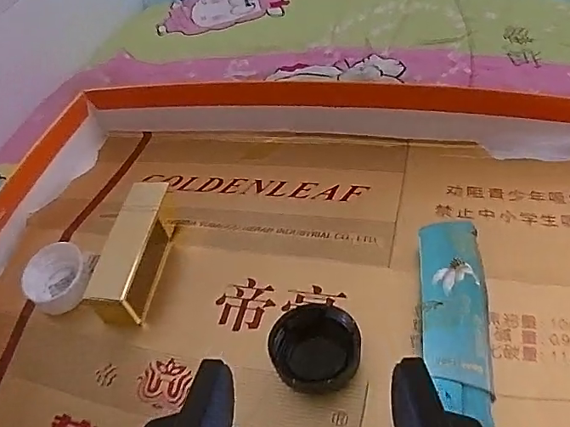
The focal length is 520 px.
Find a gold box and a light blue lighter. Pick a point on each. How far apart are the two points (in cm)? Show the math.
Gold box: pixel (135, 252), depth ≈ 19.3 cm
Light blue lighter: pixel (456, 344), depth ≈ 16.1 cm
Difference in the image plane ≈ 11.9 cm
Depth difference = 19.3 - 16.1 = 3.2 cm
Distance = sqrt(difference in the image plane^2 + depth difference^2) = sqrt(11.9^2 + 3.2^2) = 12.3 cm
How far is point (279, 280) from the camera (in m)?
0.200
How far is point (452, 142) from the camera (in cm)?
25.1
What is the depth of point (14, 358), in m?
0.189
